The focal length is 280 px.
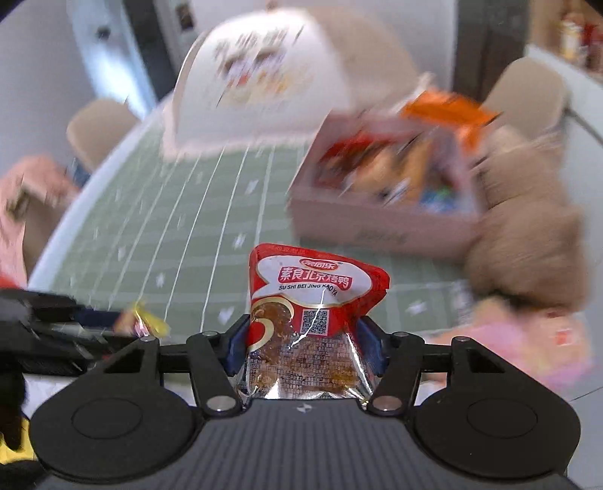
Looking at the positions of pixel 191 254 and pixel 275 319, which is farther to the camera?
pixel 191 254

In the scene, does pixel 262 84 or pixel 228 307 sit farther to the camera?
pixel 262 84

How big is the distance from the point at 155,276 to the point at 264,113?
0.339 meters

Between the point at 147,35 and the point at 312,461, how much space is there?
4.121 meters

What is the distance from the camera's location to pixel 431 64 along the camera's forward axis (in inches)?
62.74

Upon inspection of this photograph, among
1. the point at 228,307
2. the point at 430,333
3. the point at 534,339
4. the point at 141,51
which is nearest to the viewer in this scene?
the point at 534,339

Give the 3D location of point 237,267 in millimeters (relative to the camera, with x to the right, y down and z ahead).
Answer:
(-77, 16, 317)

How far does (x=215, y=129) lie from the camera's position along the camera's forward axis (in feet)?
1.593

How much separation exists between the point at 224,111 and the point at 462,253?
46.7 centimetres

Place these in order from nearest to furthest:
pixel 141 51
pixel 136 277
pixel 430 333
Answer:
1. pixel 430 333
2. pixel 136 277
3. pixel 141 51

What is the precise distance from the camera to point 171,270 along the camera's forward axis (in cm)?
32.6

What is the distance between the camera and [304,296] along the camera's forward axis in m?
0.121

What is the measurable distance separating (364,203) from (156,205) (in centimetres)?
34.3

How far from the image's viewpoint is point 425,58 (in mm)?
1566

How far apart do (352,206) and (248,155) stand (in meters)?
0.276

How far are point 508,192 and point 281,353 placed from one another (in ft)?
0.921

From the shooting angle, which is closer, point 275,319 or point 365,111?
point 275,319

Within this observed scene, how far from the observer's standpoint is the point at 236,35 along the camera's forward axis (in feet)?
1.393

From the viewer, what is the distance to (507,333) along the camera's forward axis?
0.565ft

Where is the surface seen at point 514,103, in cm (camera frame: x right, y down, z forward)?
(89.2, -63.9, 81.4)

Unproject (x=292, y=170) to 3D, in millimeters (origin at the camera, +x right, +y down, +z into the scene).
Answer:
(-18, -127, 416)

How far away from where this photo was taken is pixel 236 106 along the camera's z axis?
465 millimetres

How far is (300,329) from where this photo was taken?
0.116m
